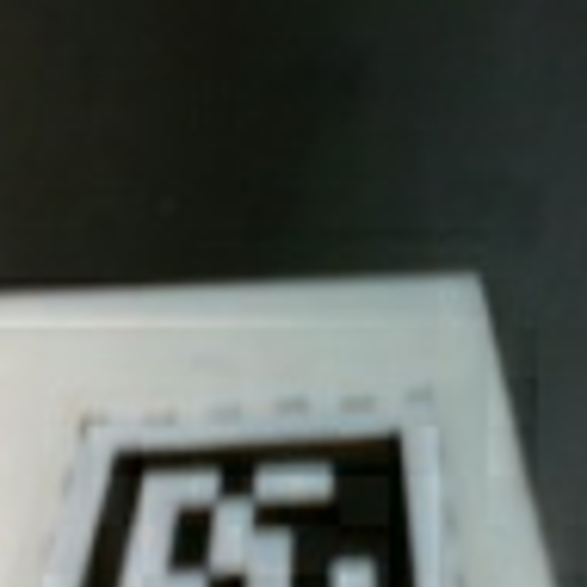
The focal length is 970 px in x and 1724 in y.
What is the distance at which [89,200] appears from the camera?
138 mm

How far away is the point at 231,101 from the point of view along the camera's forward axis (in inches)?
5.29

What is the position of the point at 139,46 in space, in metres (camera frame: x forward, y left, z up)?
(0.134, 0.021, 0.019)

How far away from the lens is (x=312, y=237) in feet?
0.451

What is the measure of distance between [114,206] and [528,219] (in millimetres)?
58

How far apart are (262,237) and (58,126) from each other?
2.9cm

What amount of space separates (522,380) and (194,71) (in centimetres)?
5.3

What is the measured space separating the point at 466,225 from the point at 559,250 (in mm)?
13

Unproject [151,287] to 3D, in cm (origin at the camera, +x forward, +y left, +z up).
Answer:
(14.0, 2.0, 0.1)

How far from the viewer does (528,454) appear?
142 mm

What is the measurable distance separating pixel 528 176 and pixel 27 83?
6.9 centimetres

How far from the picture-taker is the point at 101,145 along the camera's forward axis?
13.6 centimetres

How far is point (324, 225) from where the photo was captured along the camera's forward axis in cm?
13.7

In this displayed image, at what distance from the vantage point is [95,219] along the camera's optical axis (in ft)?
0.454

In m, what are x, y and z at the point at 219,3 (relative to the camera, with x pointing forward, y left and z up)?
(0.132, 0.010, 0.022)

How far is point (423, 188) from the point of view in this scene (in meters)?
0.136

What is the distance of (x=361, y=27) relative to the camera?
13.2 cm
